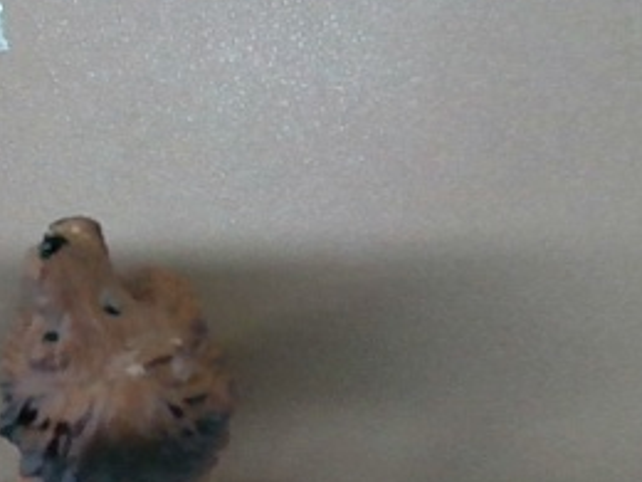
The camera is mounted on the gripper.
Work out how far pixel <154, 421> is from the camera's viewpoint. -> Its depth is about 11.9 centimetres.
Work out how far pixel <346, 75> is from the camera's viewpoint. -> Its depth is about 18.6 centimetres.
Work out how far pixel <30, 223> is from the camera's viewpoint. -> Its depth is about 18.0 centimetres.
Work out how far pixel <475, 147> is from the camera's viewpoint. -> Its depth is about 19.0 centimetres.
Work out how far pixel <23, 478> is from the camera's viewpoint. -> Its depth is about 13.2 centimetres.
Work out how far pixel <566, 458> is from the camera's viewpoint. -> Its depth is about 19.7 centimetres.
